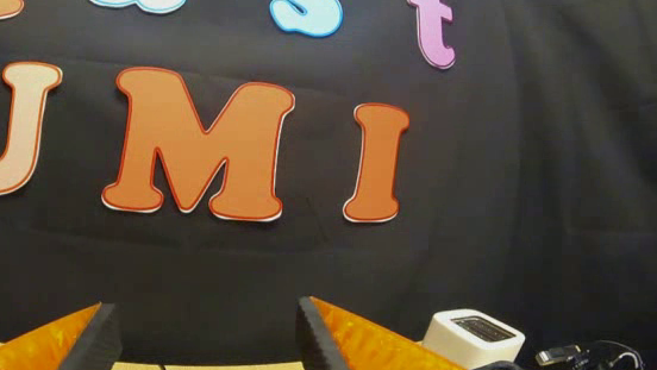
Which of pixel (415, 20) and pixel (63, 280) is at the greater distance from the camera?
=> I think pixel (415, 20).
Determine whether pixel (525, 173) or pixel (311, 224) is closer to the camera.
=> Pixel (311, 224) is the nearer one.
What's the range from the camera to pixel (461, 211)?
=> About 0.909m.
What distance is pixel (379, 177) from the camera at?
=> I'd estimate 0.838m.
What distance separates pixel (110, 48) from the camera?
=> The camera is 0.604m from pixel (110, 48).
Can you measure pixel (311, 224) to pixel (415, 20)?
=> Roughly 0.657m.
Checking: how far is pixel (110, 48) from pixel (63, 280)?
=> Straight line: 0.549m.
